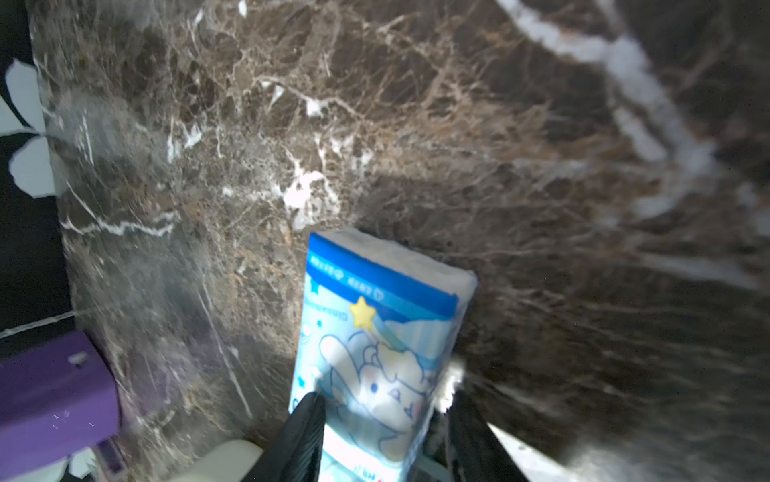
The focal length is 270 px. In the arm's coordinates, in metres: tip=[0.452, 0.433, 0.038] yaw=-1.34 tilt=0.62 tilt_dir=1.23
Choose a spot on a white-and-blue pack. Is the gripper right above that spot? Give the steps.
White-and-blue pack: pixel (386, 300)
Where the gripper would land: (382, 400)
Offset right in the image ≈ 0.008 m
Offset up in the image ≈ 0.039 m
Image right, in the arm's axes = (cos(yaw), sin(yaw)) = (cos(-1.34), sin(-1.34)) = (0.229, -0.973)
Image up, in the arm's axes = (-sin(yaw), cos(yaw)) = (0.973, 0.229)
Move = offset right × image right + offset up × image up = 0.008 × (0.229, -0.973) + 0.039 × (0.973, 0.229) = (0.040, 0.001) m
Goal = tip + move = (0.452, 0.433) + (0.040, 0.001) = (0.492, 0.434) m
Length of the move = √(0.040² + 0.001²) = 0.040 m
Lined up (within 0.02 m)? 0.040 ≥ 0.02, so no
